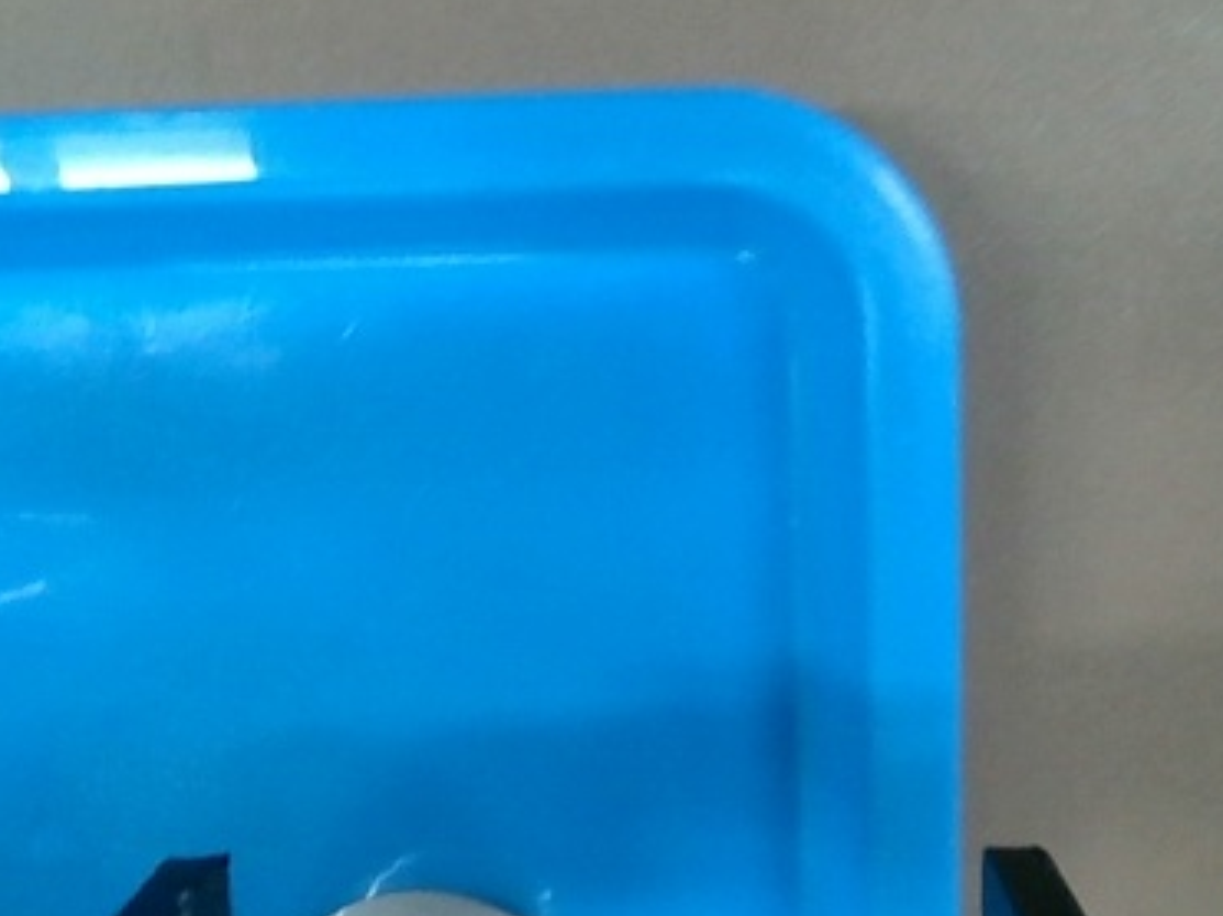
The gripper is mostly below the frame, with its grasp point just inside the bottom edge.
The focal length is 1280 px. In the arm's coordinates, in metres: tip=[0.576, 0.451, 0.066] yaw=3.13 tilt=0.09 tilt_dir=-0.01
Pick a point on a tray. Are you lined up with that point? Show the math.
Tray: at (347, 495)
Where the gripper would land: (659, 701)
Gap right in the image: about -0.055 m
Gap up in the image: about 0.037 m
Image right, in the arm's axes = (cos(yaw), sin(yaw)) = (cos(3.13), sin(3.13)) = (-1.000, 0.012)
Image up, in the arm's axes = (-sin(yaw), cos(yaw)) = (-0.012, -1.000)
Move = gap right * image right + gap up * image up = -0.055 * (-1.000, 0.012) + 0.037 * (-0.012, -1.000) = (0.055, -0.038) m
Goal = tip + move = (0.576, 0.451) + (0.055, -0.038) = (0.631, 0.413) m
Length of the move = sqrt(0.055^2 + (-0.038)^2) = 0.067 m
Lined up (within 0.02 m)? 0.067 >= 0.02, so no
